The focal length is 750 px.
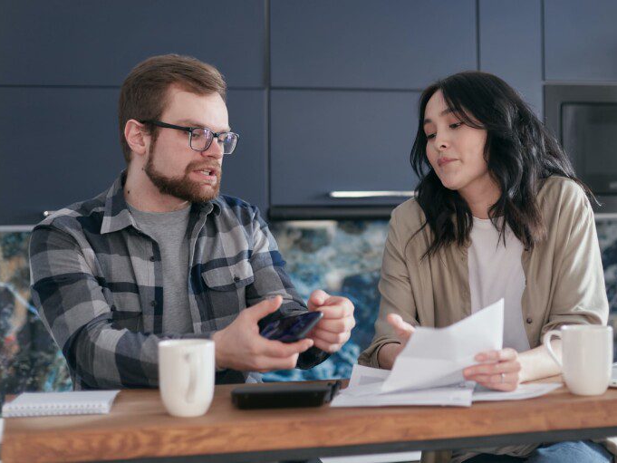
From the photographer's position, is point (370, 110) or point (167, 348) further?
point (370, 110)

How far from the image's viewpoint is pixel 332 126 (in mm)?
2572

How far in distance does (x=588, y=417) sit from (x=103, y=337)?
84cm

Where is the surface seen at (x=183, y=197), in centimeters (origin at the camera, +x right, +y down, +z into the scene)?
(-29, -8, 174)

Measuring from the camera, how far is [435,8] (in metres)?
2.63

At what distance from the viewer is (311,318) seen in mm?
1229

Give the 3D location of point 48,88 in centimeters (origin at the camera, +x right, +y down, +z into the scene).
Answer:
(-83, -46, 239)

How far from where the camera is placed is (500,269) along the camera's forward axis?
5.74 feet

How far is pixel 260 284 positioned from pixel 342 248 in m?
1.14

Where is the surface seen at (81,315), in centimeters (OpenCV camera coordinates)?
(-44, 16, 145)

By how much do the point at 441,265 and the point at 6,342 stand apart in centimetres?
174

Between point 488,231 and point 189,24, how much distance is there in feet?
4.13

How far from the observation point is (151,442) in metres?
0.96

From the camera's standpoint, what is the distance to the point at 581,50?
2.71m

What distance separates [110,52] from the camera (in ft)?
7.94

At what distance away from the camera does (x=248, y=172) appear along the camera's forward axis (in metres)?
2.51

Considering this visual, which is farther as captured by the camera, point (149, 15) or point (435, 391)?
point (149, 15)

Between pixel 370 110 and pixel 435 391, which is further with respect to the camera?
pixel 370 110

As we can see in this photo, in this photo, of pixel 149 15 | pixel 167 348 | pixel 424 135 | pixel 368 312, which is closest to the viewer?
pixel 167 348

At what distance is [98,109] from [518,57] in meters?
1.47

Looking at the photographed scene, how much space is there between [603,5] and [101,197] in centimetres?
199

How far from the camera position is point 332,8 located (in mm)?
2555

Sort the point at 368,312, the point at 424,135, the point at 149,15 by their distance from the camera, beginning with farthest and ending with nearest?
the point at 368,312, the point at 149,15, the point at 424,135
